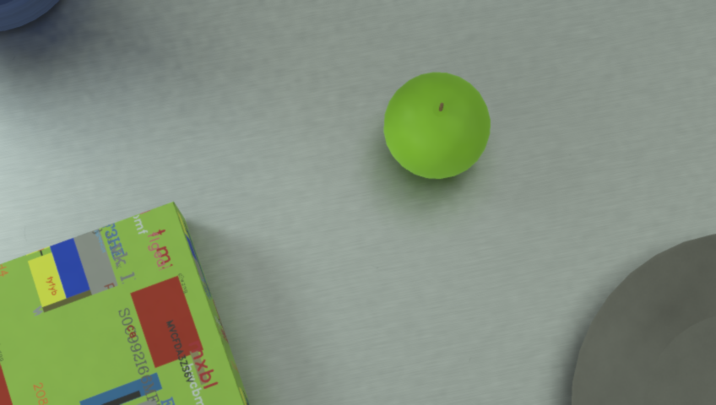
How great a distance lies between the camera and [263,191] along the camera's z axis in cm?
77.5

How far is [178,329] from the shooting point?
701mm

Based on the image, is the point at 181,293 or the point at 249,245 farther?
the point at 249,245

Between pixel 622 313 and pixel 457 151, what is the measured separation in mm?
156

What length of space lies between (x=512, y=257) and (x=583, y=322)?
0.213 ft

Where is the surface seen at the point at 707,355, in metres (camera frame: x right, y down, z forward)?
(0.237, 0.104, 0.744)

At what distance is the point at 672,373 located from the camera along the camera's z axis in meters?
0.741

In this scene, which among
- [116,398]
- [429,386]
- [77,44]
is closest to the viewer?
[116,398]

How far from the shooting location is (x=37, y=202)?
0.773 m

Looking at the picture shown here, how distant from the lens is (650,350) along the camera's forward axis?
2.436 feet

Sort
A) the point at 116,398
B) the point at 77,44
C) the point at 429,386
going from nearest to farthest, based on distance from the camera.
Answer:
the point at 116,398 → the point at 429,386 → the point at 77,44

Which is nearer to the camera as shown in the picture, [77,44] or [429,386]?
[429,386]

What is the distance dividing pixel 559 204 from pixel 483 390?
14.2 cm

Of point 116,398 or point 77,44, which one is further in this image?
point 77,44

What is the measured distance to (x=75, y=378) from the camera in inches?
27.28

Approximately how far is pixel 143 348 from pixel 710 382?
0.378 meters

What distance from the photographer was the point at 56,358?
27.40 inches

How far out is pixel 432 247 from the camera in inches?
30.15

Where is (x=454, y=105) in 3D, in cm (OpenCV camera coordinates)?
(6.4, -6.4, 72.2)

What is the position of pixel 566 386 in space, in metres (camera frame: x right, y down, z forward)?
(0.141, 0.125, 0.743)

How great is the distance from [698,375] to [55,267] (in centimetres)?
43.3

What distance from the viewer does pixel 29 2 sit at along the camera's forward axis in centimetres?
77.8

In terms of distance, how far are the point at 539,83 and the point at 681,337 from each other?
206mm
